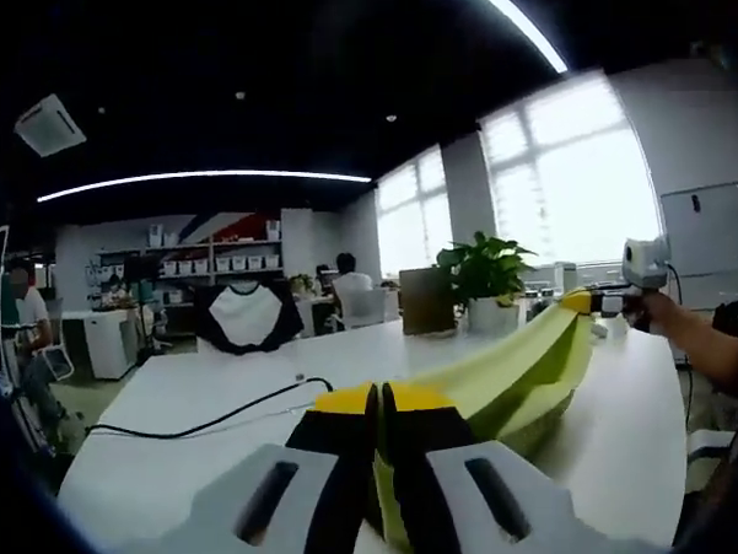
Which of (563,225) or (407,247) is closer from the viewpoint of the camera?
(563,225)

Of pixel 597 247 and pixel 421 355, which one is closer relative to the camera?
pixel 421 355

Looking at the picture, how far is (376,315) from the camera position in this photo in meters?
2.793

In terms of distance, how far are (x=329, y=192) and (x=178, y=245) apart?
11.037ft

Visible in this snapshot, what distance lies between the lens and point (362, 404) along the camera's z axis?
0.088m

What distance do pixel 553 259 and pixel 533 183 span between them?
778 millimetres

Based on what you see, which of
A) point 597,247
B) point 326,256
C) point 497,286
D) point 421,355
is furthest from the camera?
point 326,256

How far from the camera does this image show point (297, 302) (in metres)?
2.888

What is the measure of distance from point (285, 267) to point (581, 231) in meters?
4.821

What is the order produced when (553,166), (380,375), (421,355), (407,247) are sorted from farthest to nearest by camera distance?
(407,247) > (553,166) > (421,355) > (380,375)

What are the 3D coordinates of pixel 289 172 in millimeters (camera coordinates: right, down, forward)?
(-1188, -1515, 3443)

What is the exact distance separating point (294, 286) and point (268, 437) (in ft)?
9.261

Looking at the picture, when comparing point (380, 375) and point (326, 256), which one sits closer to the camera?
point (380, 375)

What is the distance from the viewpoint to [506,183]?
2320mm

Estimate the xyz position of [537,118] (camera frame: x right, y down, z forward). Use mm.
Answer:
(1673, -1589, 1815)

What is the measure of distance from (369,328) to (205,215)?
16.144 feet

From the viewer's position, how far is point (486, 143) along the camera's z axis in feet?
8.020

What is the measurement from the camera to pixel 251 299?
3.414 feet

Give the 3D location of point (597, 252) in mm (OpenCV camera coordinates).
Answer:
(1962, -193, 1568)

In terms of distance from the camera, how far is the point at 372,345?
88.0cm

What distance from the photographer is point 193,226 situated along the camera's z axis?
4.299 meters

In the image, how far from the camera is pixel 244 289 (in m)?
1.051

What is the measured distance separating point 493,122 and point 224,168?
360.5cm
